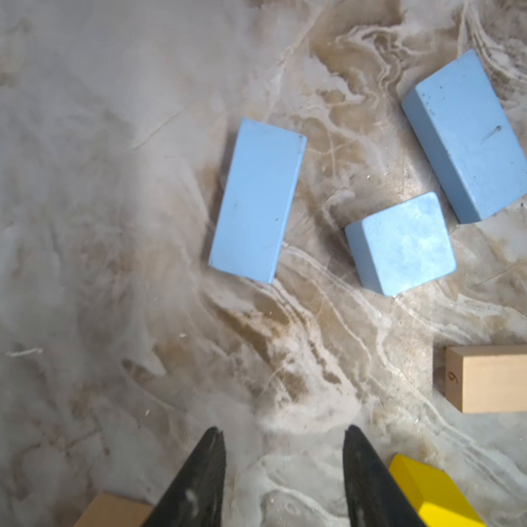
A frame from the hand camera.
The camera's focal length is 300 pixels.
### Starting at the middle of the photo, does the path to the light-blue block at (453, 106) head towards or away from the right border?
towards

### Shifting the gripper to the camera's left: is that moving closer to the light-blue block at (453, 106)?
no

